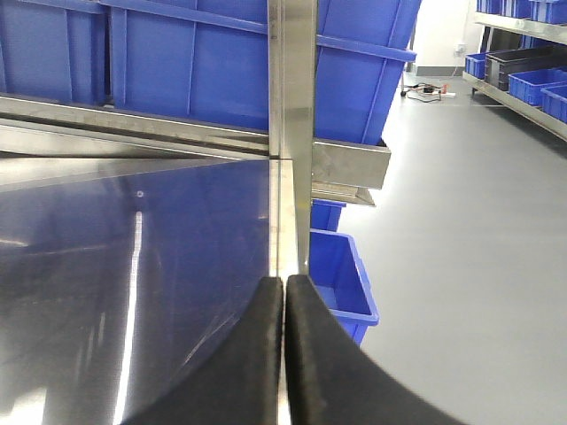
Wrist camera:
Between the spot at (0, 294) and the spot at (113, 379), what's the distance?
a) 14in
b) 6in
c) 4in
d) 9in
b
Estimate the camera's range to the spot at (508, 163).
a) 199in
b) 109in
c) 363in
b
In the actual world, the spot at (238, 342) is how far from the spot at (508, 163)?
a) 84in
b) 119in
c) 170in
b
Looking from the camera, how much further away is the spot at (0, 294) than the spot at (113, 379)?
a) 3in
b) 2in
a
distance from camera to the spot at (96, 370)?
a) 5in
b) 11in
b
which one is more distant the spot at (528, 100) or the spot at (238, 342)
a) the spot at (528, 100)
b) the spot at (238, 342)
a
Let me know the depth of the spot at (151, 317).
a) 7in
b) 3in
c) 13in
c
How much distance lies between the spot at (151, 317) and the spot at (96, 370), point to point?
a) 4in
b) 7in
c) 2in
c
